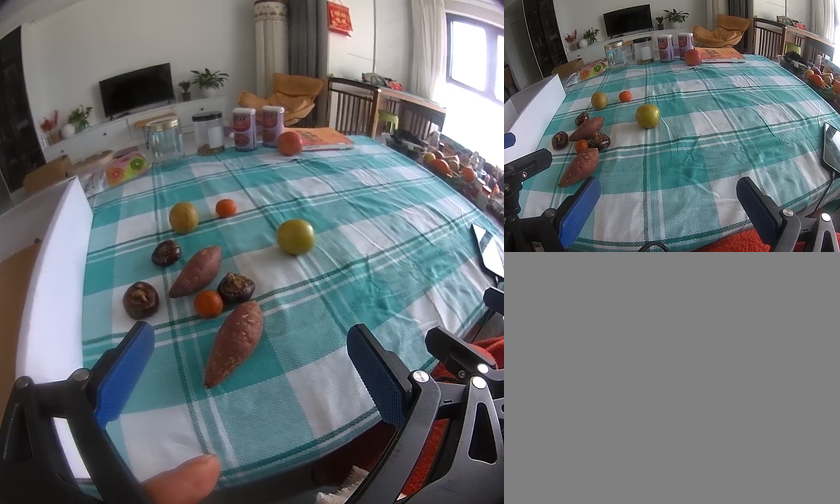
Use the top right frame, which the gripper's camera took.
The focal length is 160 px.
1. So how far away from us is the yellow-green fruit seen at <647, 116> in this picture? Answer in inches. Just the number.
12.2
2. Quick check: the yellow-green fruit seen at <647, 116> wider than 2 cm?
Yes.
